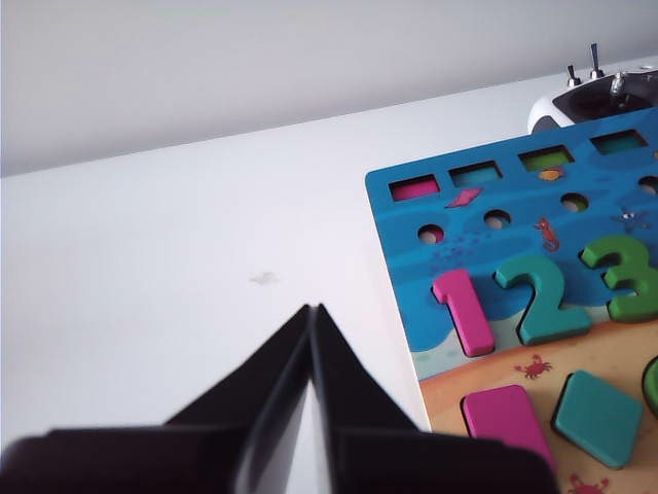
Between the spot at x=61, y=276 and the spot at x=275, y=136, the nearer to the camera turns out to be the spot at x=61, y=276.
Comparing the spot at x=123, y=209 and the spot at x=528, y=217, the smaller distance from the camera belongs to the spot at x=528, y=217.
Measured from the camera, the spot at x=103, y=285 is 13.5 in away.
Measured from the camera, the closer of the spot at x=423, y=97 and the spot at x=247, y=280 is the spot at x=247, y=280.
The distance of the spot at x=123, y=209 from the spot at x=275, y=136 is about 5.9 in.
